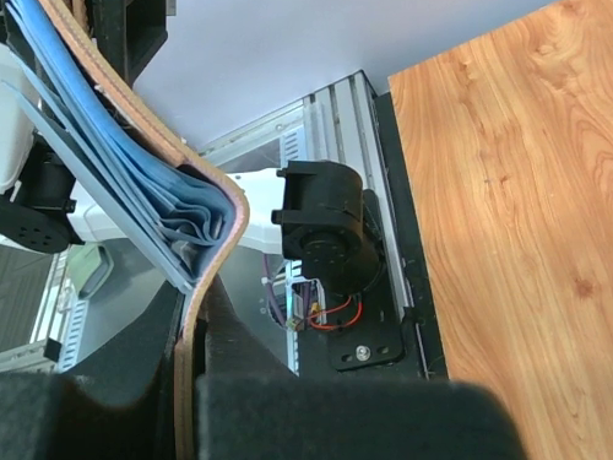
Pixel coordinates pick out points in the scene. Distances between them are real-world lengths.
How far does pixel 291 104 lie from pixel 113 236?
380 millimetres

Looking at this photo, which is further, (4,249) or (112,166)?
(4,249)

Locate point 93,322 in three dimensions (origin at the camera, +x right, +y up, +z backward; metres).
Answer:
(-0.305, -0.133, -0.723)

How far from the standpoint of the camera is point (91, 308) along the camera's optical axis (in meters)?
0.743

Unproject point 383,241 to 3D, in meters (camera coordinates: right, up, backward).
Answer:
(0.076, -0.011, -0.560)

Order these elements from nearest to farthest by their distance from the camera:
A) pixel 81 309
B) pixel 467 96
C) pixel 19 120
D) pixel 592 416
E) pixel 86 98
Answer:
pixel 86 98 < pixel 19 120 < pixel 592 416 < pixel 467 96 < pixel 81 309

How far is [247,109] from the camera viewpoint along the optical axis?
76.6 centimetres

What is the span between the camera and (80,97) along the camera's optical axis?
0.089 metres

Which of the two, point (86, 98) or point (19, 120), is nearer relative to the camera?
point (86, 98)

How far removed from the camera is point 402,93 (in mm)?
672

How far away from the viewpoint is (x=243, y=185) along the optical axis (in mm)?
453

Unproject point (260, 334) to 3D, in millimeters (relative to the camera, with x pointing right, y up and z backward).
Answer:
(-51, -113, -579)

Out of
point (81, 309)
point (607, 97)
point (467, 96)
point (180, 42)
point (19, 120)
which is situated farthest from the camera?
point (81, 309)

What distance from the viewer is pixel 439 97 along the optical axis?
2.094ft

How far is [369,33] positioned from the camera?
0.684 m

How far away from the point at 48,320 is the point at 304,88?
52.9cm

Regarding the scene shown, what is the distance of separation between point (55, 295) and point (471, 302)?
0.636 metres

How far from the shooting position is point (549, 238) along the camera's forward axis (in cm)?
49.1

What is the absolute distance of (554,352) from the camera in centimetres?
44.1

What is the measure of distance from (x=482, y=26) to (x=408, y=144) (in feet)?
0.630

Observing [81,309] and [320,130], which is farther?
[81,309]

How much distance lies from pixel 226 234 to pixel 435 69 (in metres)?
0.619

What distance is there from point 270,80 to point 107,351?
683mm
